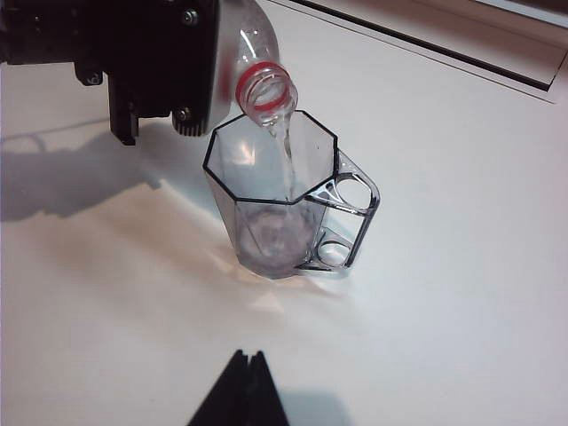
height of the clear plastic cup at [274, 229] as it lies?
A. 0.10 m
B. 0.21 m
A.
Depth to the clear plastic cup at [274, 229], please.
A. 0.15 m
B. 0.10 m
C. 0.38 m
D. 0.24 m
D.
